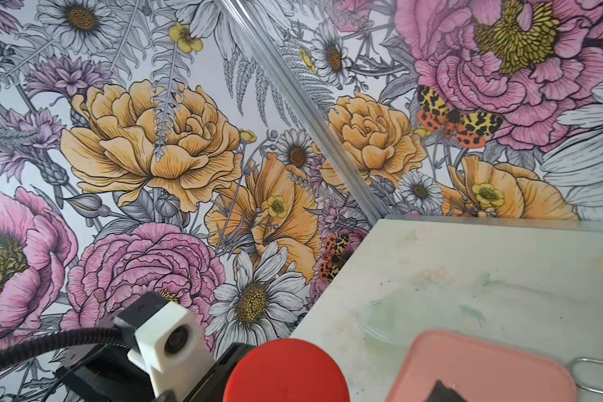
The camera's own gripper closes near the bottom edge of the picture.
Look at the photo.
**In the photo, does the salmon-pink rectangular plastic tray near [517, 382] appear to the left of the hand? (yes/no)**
no

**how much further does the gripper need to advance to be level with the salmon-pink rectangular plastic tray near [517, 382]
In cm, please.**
roughly 20.1 centimetres

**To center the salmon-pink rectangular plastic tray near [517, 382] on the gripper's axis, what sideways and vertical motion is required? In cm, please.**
27.7 centimetres to the right; 24.5 centimetres down

